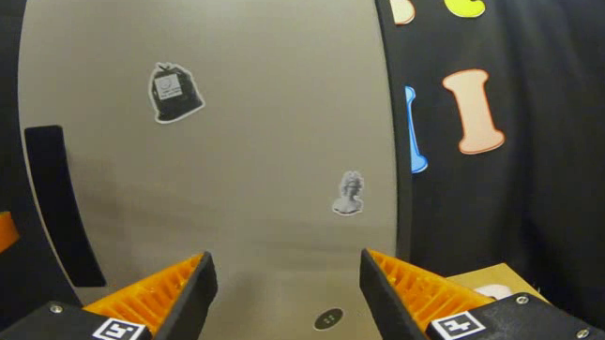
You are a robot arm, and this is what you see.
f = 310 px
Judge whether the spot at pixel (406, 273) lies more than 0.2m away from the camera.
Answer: Nope
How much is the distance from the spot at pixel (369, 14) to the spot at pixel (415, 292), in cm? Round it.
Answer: About 28cm
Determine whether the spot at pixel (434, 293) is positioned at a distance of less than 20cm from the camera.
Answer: Yep
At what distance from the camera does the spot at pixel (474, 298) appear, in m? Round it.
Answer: About 0.09m
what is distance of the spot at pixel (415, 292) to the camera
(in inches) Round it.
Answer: About 4in
